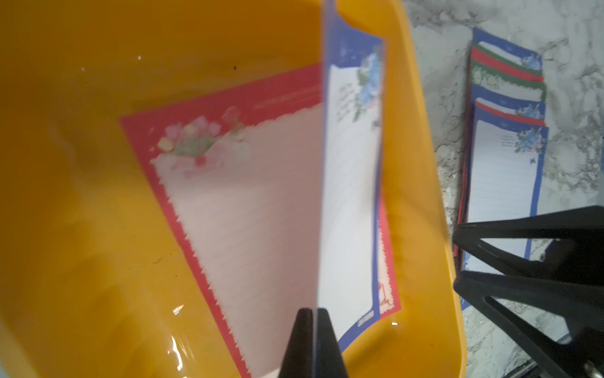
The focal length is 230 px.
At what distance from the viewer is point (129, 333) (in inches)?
6.07

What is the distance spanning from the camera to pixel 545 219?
0.13 m

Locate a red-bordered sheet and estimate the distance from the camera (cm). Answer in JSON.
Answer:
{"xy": [225, 191], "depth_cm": 17.0}

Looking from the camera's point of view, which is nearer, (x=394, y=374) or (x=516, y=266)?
(x=516, y=266)

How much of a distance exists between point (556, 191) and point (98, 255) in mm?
629

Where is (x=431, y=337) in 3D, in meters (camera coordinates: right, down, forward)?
(0.121, 0.130, 0.213)

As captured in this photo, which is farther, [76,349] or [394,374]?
[394,374]

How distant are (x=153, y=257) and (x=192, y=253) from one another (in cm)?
2.4

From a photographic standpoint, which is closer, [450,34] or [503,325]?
[503,325]

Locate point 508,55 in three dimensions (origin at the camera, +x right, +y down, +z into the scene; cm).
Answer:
(28.4, -17.2, 30.9)

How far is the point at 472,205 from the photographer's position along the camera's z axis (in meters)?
0.30

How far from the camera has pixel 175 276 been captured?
0.546ft

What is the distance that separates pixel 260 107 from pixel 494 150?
0.33 meters

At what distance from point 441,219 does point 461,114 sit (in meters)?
0.19

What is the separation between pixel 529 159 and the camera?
0.34m

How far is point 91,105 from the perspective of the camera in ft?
0.46

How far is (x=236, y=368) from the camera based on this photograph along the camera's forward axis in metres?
0.19

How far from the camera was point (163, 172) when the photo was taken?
0.507ft
